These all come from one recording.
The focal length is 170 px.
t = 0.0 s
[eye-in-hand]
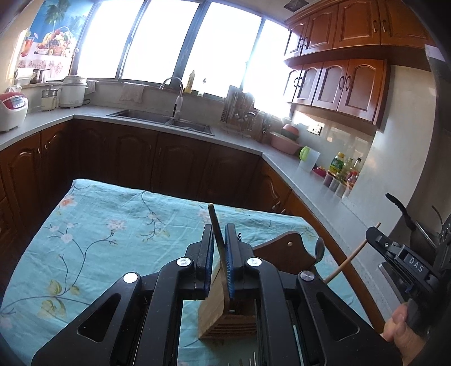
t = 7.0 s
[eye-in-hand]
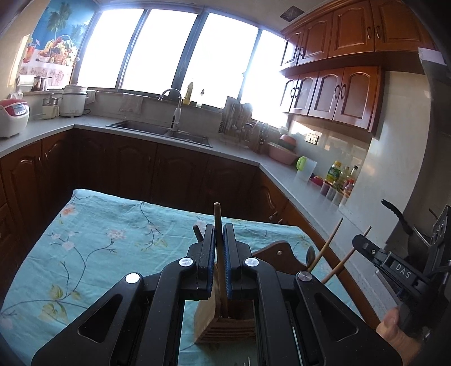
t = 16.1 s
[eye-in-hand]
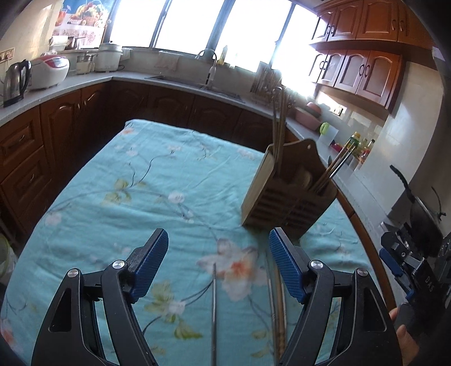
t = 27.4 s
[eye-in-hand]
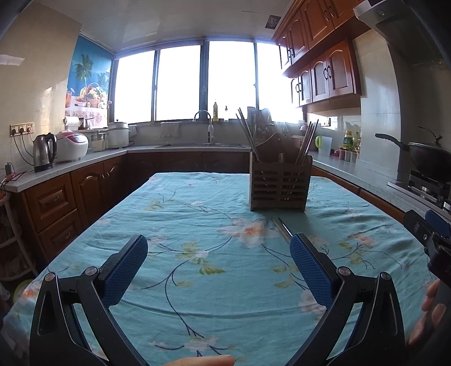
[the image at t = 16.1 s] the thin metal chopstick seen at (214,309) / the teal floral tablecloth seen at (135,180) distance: 26.8 centimeters.
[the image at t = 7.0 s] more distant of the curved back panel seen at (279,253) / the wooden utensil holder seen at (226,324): The curved back panel.
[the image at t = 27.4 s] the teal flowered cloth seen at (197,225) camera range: 33.4 centimeters.
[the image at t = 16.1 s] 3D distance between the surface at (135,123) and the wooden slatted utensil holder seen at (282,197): 49.2 centimeters.
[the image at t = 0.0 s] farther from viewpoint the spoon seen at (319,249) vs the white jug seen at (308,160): The white jug.
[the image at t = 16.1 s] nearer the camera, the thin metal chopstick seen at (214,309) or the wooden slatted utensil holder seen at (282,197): The thin metal chopstick.
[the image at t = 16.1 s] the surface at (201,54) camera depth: 134.1 centimeters.
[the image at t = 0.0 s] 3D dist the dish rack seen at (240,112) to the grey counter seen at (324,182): 87.1 centimeters.
